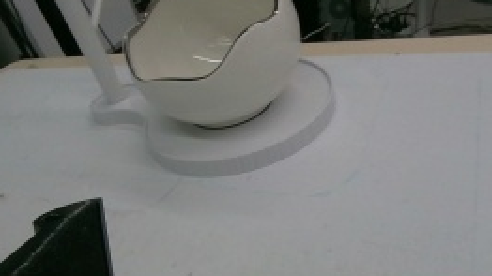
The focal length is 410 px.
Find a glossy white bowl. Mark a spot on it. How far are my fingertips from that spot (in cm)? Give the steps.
Where the fingertips would meet: pixel (290, 220), depth ~ 11.2 cm
Glossy white bowl: pixel (213, 44), depth ~ 36.5 cm
Forward = object depth - fingertip depth = 36.5 - 11.2 = 25.3 cm
Right of the fingertips ~ -4.9 cm
Down from the fingertips ~ -14.3 cm
Total distance = sqrt(forward**2 + right**2 + down**2) = sqrt(25.3**2 + (-4.9)**2 + (-14.3)**2) = 29.5 cm
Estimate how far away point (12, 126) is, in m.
0.47
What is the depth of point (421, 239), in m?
0.22
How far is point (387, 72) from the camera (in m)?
0.37
